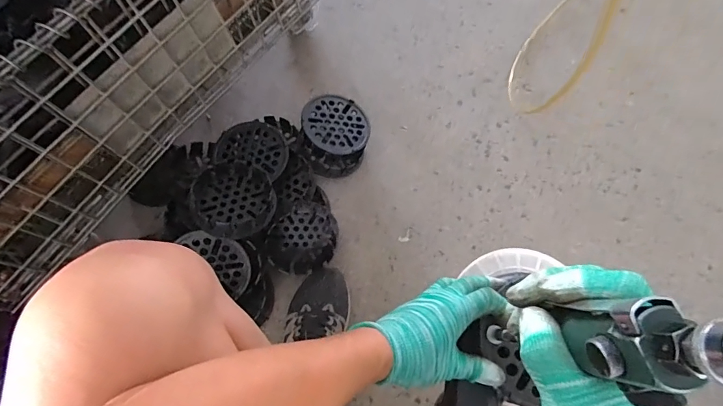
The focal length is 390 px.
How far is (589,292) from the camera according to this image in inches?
8.95

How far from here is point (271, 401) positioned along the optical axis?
236 millimetres

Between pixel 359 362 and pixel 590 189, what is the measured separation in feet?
2.186

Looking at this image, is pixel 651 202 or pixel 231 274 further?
pixel 651 202

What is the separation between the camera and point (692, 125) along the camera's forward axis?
0.809 m

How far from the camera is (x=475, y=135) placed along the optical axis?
2.680 feet

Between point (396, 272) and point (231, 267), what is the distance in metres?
0.295

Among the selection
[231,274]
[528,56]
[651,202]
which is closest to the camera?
[231,274]

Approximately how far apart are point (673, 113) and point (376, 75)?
624 millimetres

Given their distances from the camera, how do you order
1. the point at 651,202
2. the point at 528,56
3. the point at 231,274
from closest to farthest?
1. the point at 231,274
2. the point at 651,202
3. the point at 528,56

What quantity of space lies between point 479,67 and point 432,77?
105 mm

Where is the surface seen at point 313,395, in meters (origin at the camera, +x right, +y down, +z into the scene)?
(-0.032, 0.131, 0.268)

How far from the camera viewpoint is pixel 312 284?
2.255 feet

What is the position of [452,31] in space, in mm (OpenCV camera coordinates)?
(203, -381, 877)

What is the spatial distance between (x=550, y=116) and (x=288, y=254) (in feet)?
1.960

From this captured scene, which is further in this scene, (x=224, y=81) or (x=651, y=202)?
(x=651, y=202)

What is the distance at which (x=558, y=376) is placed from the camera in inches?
8.74

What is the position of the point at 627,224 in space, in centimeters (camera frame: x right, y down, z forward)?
(50.7, 4.2, 75.2)

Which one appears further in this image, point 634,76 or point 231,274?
point 634,76

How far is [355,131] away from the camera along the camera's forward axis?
767 mm

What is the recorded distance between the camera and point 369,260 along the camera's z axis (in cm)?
74.6

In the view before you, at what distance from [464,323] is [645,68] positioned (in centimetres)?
78.5

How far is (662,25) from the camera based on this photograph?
0.845 metres
